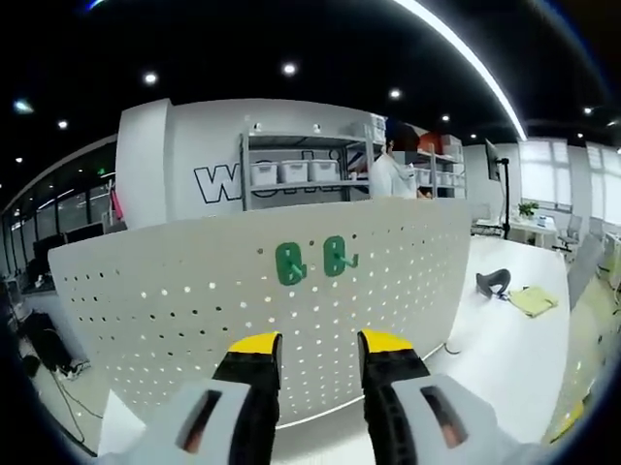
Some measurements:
### What depth would a depth sensor at the camera report for the point at (x=432, y=176)?
Somewhere near 3.03 m.

### What's the depth to the point at (x=475, y=239)?
I'd estimate 1.32 m.

### Please report the distance between the lens and the point at (x=397, y=102).
Somewhere near 2.94 m.

### If I'm looking through this camera, how far away is the point at (x=209, y=244)?
I'd say 0.17 m.

### Find the depth of the point at (x=395, y=193).
The camera is 1.39 m from the point at (x=395, y=193).

### Would the point at (x=485, y=229) be farther from the viewpoint than the point at (x=288, y=159)?
No.

